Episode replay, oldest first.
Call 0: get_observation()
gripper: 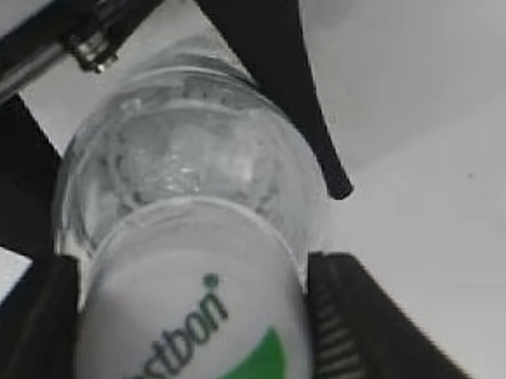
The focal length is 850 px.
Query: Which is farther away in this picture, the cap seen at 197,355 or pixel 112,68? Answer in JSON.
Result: {"result": "pixel 112,68"}
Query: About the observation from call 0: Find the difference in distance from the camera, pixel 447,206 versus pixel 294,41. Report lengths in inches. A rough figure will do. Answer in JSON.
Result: {"result_in": 4}
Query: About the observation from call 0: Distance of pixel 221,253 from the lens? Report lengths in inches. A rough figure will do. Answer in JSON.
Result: {"result_in": 4}
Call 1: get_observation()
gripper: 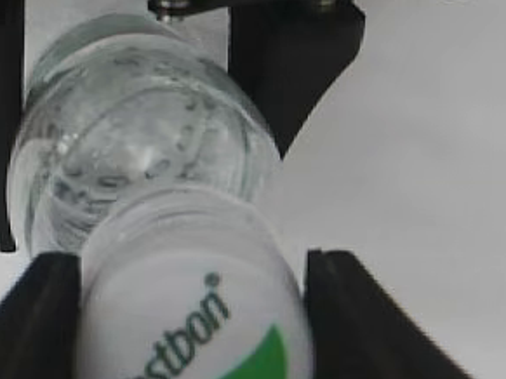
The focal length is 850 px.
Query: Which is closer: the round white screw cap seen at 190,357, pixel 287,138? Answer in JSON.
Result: {"result": "round white screw cap seen at 190,357"}
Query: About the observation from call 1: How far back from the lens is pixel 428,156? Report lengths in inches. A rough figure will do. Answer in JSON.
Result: {"result_in": 12}
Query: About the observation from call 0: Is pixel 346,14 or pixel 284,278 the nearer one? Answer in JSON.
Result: {"result": "pixel 284,278"}
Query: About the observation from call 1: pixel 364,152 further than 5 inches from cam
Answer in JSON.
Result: {"result": true}
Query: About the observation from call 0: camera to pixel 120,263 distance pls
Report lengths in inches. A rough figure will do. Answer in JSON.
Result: {"result_in": 4}
